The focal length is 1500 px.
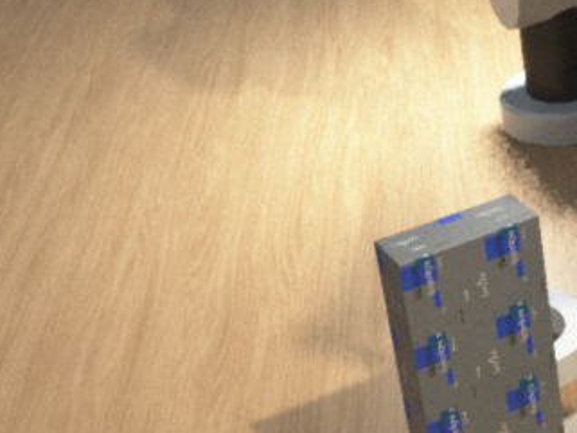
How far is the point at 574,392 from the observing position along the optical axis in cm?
106.6

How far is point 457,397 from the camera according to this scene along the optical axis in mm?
959

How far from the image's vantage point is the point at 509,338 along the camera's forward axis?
3.136ft

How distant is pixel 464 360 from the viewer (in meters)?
0.95

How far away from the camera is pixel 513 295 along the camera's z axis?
0.94 metres

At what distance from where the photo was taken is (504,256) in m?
0.93
